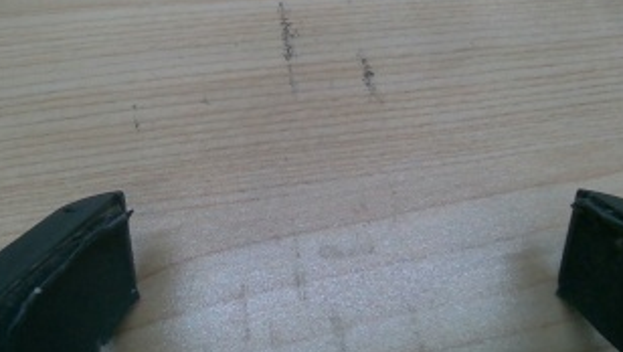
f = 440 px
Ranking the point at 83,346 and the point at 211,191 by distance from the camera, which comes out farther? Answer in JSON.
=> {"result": "point at 211,191"}
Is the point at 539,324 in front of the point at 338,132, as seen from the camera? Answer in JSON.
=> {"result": true}
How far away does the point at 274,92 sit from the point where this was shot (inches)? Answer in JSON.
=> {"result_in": 4.7}
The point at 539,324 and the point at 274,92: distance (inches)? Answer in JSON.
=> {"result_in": 3.3}
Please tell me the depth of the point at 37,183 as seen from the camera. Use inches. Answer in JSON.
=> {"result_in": 4.2}
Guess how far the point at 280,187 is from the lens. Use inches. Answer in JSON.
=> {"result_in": 4.2}
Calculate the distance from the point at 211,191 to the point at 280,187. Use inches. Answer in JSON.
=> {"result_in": 0.7}
